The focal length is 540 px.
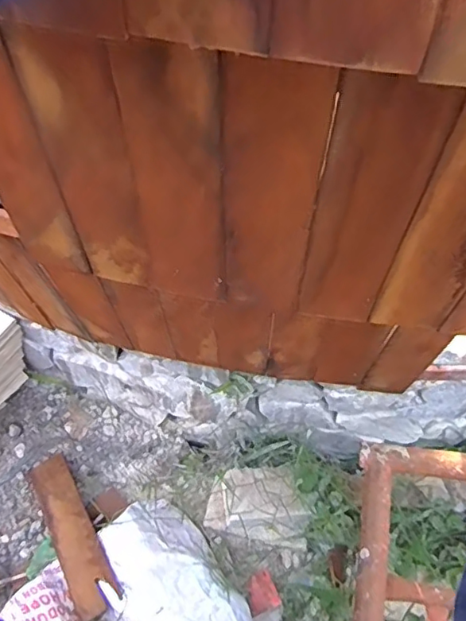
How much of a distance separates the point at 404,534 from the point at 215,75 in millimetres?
924

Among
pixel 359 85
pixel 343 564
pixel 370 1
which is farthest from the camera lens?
pixel 343 564

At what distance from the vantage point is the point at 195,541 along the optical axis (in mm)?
1041

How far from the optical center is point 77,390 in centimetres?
123.6

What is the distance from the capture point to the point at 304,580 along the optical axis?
971 mm

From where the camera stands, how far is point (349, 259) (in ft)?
1.659

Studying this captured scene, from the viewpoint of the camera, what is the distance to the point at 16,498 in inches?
44.87

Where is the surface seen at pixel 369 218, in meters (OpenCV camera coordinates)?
(0.113, -0.077, 0.451)

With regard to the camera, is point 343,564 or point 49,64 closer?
point 49,64

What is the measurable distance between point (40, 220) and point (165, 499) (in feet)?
2.416

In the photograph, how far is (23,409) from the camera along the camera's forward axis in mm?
1226

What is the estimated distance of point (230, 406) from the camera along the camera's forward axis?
106.8 cm

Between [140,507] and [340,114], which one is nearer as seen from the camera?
[340,114]

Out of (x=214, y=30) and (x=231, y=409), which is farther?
(x=231, y=409)

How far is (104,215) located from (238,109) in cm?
20.5

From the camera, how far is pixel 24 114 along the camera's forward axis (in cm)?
45.6

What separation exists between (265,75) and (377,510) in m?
0.685

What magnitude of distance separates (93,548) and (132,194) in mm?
769

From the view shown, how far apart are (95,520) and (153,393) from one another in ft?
0.900

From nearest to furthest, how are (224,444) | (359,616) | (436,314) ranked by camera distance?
1. (436,314)
2. (359,616)
3. (224,444)

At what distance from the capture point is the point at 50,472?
115.6 cm

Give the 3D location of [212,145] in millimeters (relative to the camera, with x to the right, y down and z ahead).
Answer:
(-16, -128, 422)

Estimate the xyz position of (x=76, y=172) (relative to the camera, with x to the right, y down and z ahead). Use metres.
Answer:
(-0.142, -0.125, 0.495)
